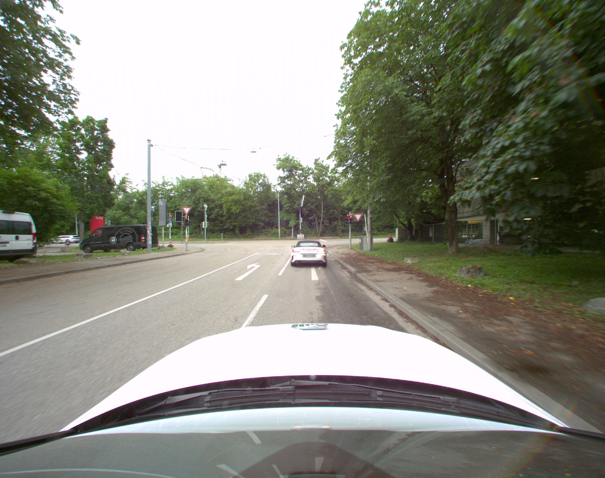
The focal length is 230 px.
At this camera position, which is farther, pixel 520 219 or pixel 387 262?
pixel 387 262

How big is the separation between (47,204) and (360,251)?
2224cm

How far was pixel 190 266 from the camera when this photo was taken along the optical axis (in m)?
11.5

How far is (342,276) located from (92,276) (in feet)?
31.7

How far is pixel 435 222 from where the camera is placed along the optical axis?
25.4 metres

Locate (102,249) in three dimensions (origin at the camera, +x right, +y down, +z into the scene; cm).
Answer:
(-1731, 99, 1918)

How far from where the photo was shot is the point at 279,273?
30.5ft

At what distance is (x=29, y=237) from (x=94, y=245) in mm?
8723

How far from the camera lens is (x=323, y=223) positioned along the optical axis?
1994 inches

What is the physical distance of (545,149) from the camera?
345 centimetres

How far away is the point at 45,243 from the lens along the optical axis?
1443 centimetres

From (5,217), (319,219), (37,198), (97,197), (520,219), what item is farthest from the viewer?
(319,219)

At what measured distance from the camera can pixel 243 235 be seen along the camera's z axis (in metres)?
47.2

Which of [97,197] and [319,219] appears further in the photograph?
[319,219]

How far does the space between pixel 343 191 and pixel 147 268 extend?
12.3m

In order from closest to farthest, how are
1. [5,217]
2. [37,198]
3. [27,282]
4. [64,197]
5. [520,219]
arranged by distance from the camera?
[520,219]
[27,282]
[5,217]
[37,198]
[64,197]

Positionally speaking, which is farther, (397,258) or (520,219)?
(397,258)

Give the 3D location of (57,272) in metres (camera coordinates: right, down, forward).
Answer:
(-10.14, 1.38, 9.21)

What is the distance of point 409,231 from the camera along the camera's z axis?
25046mm

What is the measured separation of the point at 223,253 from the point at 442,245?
17529 millimetres

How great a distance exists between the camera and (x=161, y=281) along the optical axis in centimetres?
774

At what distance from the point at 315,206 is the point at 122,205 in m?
40.6

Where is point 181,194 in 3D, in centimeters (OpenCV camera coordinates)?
(-2493, -839, 4496)
